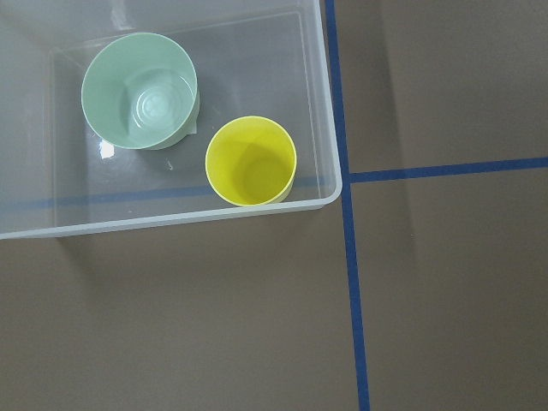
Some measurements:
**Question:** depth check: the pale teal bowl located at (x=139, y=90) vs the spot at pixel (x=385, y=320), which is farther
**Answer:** The pale teal bowl located at (x=139, y=90) is further.

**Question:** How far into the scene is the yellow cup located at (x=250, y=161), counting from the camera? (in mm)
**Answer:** The depth is 409 millimetres.

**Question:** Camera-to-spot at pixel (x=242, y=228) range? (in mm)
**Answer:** Close to 409 millimetres.

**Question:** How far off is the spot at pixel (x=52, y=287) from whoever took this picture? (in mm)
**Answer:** That's 426 millimetres.

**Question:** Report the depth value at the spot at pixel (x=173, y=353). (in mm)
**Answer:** It's about 402 millimetres away.

